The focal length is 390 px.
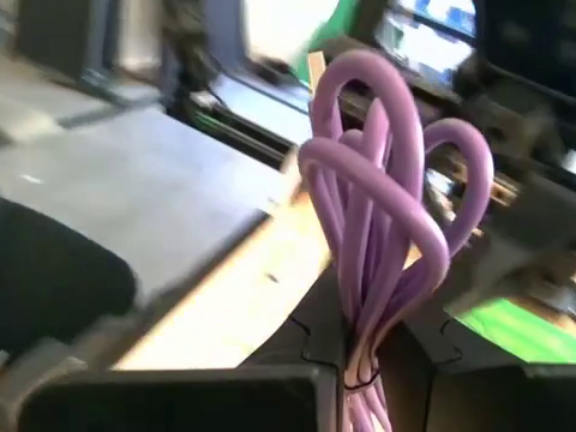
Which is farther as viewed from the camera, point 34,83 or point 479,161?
point 34,83

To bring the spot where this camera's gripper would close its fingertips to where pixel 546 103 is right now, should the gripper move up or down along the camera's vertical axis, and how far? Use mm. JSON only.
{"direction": "up", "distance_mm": 61}

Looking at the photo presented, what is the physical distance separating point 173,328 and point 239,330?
59mm

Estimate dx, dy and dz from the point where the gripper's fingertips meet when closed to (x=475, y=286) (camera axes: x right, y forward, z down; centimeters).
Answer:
(4.4, 2.2, 0.6)

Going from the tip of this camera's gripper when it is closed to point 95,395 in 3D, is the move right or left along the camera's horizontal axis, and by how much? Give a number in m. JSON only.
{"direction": "left", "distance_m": 0.039}

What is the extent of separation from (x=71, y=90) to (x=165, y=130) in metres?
0.616

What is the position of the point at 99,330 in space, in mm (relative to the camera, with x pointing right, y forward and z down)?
(-139, 301, 85)

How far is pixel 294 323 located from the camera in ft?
0.237

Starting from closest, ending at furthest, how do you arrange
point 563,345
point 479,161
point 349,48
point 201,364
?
1. point 479,161
2. point 349,48
3. point 201,364
4. point 563,345

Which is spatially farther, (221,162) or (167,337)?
(221,162)

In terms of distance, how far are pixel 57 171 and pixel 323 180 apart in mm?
1975

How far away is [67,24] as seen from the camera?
237.2 cm

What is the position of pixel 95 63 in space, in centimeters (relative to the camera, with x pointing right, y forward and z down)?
(-119.6, 254.9, -95.7)

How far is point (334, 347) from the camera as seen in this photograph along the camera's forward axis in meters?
0.063

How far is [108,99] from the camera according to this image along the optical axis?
2414mm

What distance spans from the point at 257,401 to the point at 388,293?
4.6 cm

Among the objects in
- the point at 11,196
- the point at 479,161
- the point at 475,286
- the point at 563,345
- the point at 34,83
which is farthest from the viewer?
the point at 34,83

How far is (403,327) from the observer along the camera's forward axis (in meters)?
0.070

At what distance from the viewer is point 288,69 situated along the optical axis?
343.5 centimetres

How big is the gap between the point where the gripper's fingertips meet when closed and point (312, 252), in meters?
0.386

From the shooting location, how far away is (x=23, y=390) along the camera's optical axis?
0.244 metres

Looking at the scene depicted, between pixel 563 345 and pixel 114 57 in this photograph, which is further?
pixel 114 57

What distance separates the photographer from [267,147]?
0.643 m

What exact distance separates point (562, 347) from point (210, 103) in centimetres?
61.3

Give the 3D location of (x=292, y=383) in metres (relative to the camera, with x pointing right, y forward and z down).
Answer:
(0.000, 0.035, 0.015)

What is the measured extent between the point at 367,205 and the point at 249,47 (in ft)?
11.909

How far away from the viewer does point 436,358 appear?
0.189 feet
